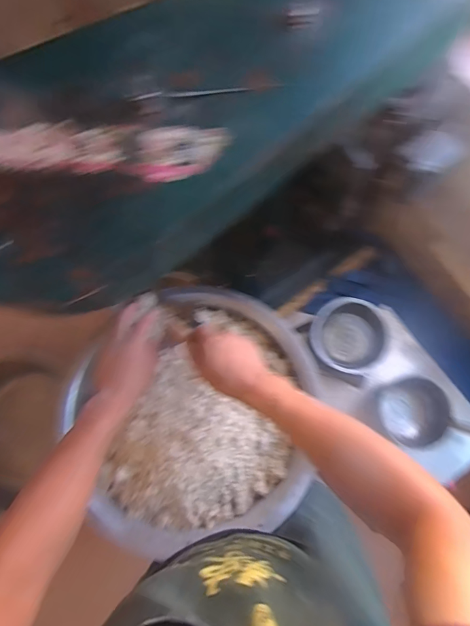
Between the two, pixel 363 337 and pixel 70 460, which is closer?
pixel 70 460

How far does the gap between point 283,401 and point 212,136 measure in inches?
11.90

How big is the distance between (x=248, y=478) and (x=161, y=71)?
61.9cm

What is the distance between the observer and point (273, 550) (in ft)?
1.504

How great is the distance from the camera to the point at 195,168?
0.405 meters

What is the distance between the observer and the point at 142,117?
1.354ft

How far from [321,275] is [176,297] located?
440 mm

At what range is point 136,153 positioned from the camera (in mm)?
412

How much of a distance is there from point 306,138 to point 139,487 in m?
0.576

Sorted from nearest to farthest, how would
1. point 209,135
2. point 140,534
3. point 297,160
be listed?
point 209,135, point 297,160, point 140,534

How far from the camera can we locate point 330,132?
454 mm

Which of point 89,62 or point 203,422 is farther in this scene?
point 203,422

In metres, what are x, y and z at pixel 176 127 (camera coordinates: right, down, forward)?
(-0.062, -0.197, 0.413)

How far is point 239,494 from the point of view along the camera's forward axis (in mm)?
674

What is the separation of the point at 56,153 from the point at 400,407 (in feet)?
2.849

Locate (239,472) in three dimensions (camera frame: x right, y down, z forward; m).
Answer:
(0.008, 0.278, 0.675)

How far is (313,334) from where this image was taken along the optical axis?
952mm

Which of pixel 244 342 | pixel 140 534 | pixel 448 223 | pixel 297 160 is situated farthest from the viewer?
pixel 448 223

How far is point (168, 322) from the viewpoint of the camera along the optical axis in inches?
25.45

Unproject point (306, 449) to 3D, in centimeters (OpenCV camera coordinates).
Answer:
(8.0, 15.3, 43.3)

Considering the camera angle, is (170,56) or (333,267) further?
(333,267)

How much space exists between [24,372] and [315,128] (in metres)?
1.445

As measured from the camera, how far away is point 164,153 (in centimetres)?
41.0
